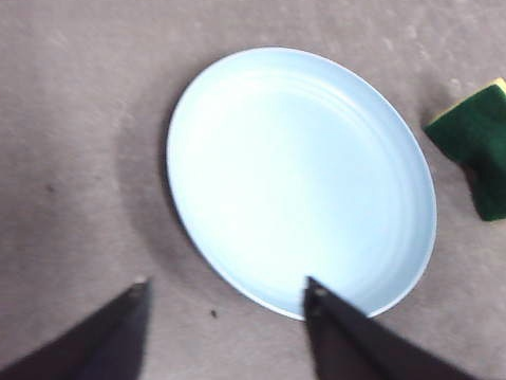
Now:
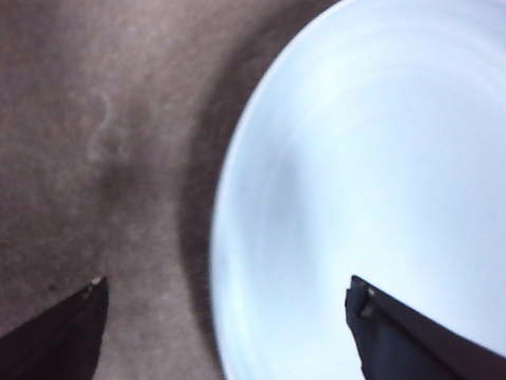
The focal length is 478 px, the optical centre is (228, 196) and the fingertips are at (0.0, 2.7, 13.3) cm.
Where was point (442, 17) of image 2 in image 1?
[292, 68]
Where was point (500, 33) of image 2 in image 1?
[327, 76]
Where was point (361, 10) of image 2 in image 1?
[243, 60]
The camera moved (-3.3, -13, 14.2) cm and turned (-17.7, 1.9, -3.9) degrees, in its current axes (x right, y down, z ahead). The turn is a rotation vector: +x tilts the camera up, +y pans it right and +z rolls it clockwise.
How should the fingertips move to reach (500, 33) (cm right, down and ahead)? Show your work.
Match in image 1: (327, 76)
Lens distortion: small
Corrected for the turn = (327, 76) rotated by (17.7, -1.9, 3.9) degrees = (337, -91)
Disparity in x = 337 - 500 = -163 px
Pixels from centre = 337 - 228 = 109 px
Depth = (focal length × move right - pixels from centre × move ahead) / disparity = (478 × (-3.3) - 109 × 14.2) / (-163) = (-1577.4 - 1547.8) / (-163) = -3125.2 / (-163) = 19.2 cm
Right of the camera = (x - centre x) × depth / focal length = (500 - 228) × 19.2 / 478 = 10.9 cm
Down from the camera = (y - centre y) × depth / focal length = (33 - 196) × 19.2 / 478 = -6.5 cm
Offset = (right, down, depth) - fingertips = (10.9, -6.5, 19.2) - (0.0, 2.7, 13.3) = (10.9, -9.2, 5.9) cm
Would closing now pinch that exact spot? no
